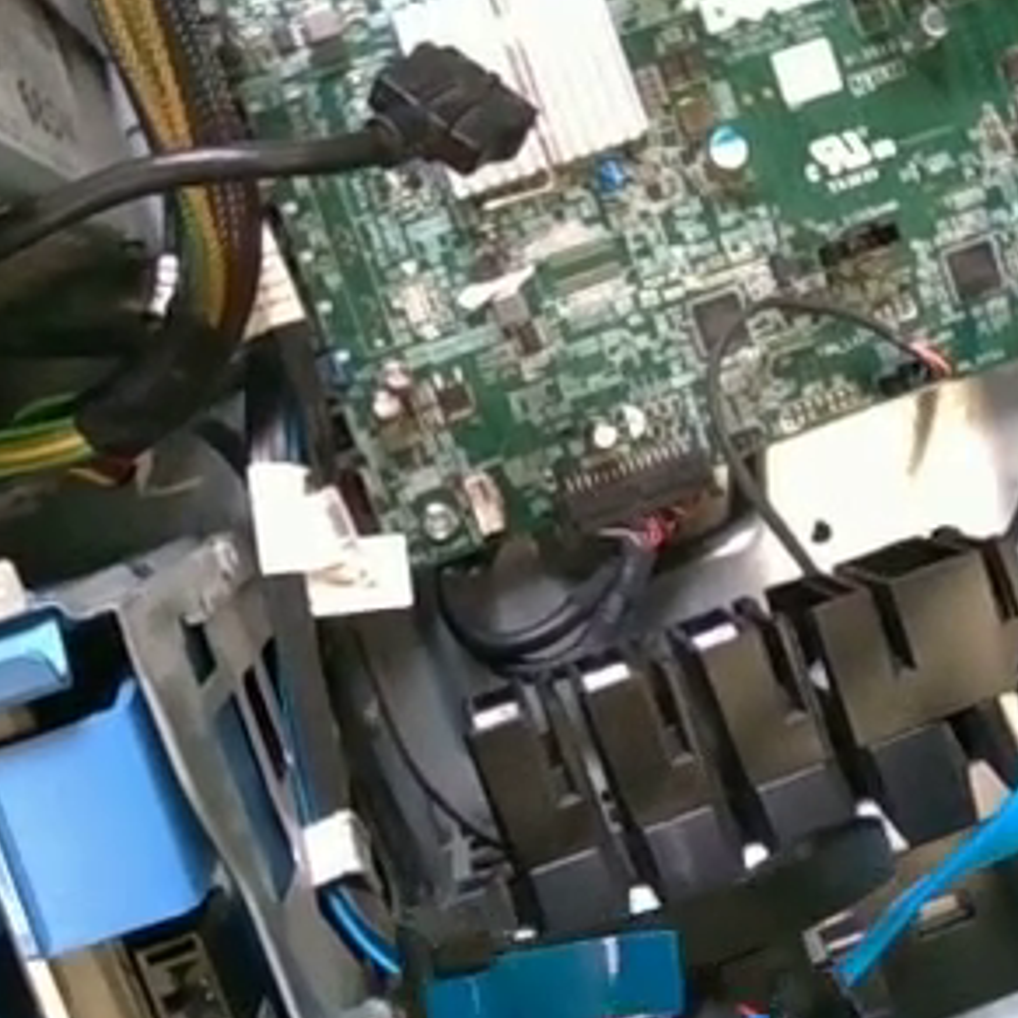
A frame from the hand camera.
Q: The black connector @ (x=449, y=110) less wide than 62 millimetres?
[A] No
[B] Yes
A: [B]
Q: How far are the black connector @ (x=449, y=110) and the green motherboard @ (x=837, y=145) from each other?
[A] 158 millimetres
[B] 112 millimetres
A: [B]
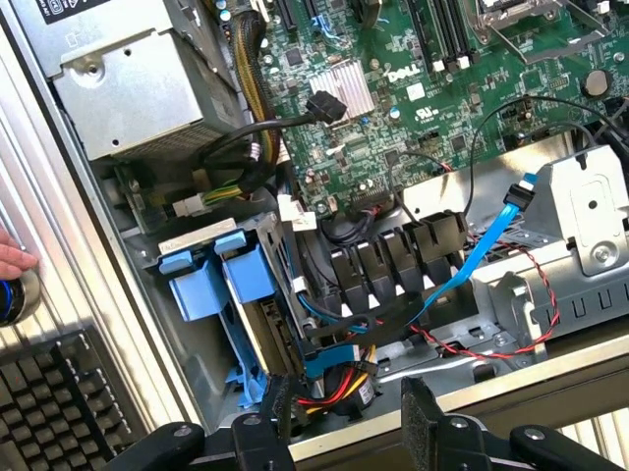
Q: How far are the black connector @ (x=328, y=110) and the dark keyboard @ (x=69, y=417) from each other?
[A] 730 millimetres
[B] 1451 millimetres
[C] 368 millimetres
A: [C]
